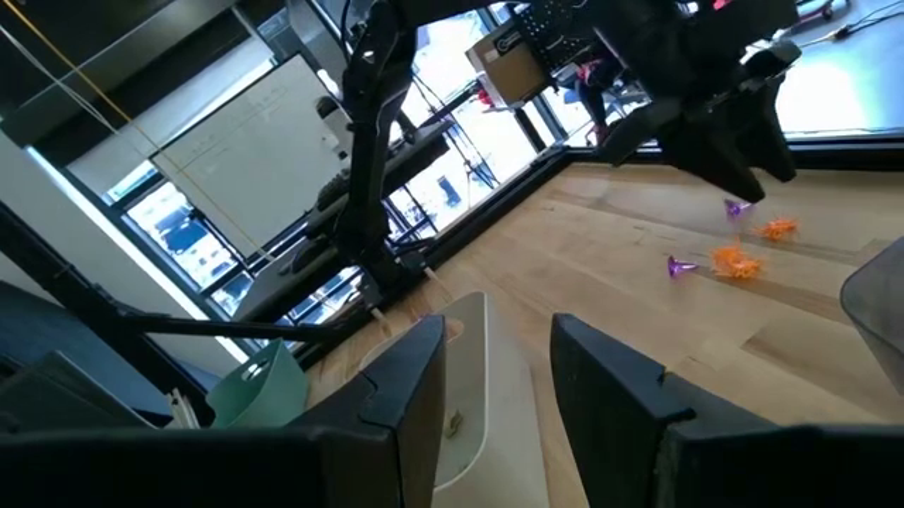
Which way is the small orange plastic spider located at (780, 227) from the gripper, left or right? Answer in JSON.
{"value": "right"}

What forward advance puts the fingertips level with the small orange plastic spider located at (780, 227)? In centimetres, please. Answer in JSON.
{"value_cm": 24.0}

